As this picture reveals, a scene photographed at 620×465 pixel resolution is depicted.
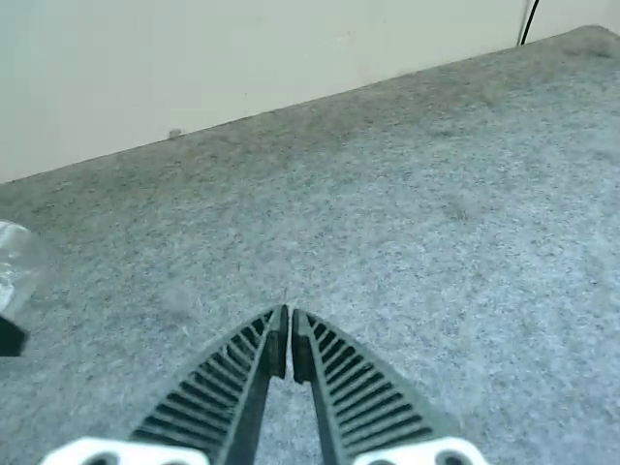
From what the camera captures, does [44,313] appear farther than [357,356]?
Yes

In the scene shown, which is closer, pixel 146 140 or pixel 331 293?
pixel 331 293

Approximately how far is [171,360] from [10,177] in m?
0.287

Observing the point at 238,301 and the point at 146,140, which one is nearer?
the point at 238,301

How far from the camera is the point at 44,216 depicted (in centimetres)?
35.0

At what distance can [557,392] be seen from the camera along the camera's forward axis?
0.193m

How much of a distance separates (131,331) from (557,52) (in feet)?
1.569

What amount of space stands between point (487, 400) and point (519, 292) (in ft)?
0.224

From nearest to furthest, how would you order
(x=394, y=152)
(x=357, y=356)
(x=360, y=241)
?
(x=357, y=356) < (x=360, y=241) < (x=394, y=152)

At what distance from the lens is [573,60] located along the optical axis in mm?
438

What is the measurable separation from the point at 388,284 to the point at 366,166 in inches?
4.90

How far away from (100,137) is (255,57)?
15.9 centimetres

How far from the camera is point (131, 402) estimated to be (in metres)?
0.218

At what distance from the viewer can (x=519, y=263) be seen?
0.251 m

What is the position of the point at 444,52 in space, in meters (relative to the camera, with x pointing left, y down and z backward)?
(-0.130, -0.190, -0.462)

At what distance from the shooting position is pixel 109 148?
0.410m

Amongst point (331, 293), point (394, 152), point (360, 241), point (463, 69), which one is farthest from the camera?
point (463, 69)

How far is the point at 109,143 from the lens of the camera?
1.335 feet

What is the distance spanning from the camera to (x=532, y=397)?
0.193m

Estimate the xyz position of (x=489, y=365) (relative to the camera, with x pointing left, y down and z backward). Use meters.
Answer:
(-0.080, 0.063, -0.207)

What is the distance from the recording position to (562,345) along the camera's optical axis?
209 mm

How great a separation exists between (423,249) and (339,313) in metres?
0.069

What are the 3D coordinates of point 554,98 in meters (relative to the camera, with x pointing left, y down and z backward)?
(-0.206, -0.119, -0.386)
